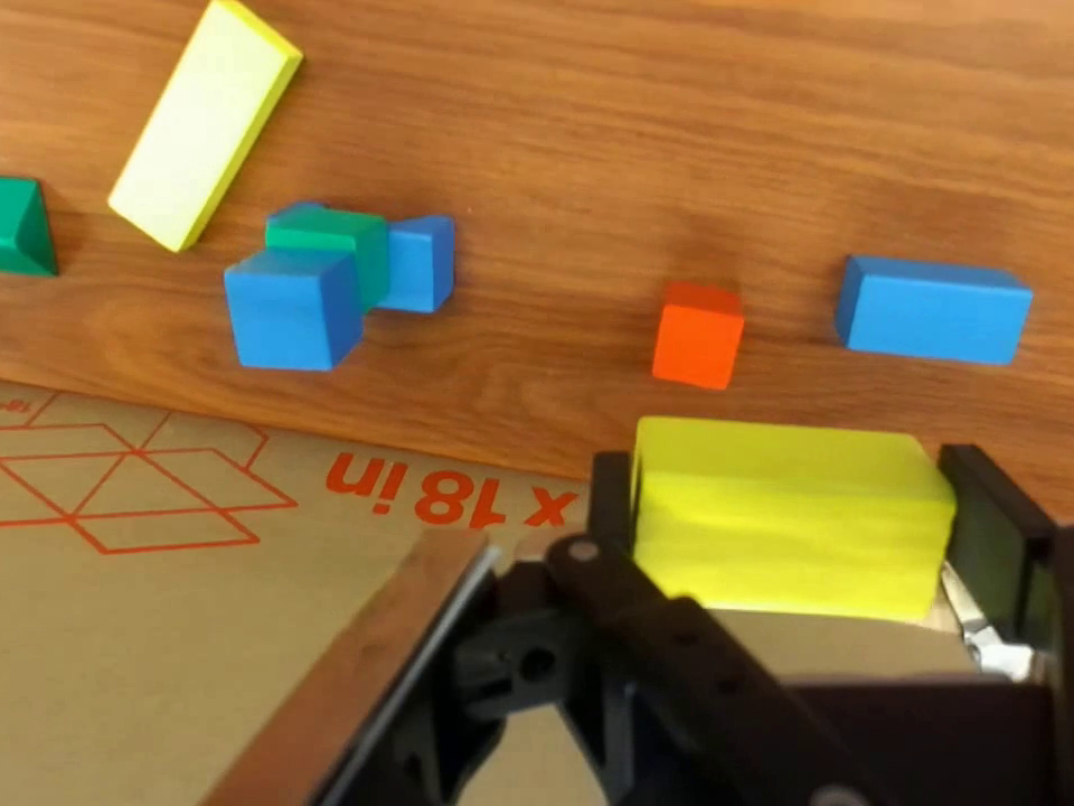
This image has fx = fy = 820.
The real-world width of the orange block at (x=699, y=336) is close to 0.03 m.
The camera sees the yellow block at (x=794, y=521) at a depth of 0.15 m.
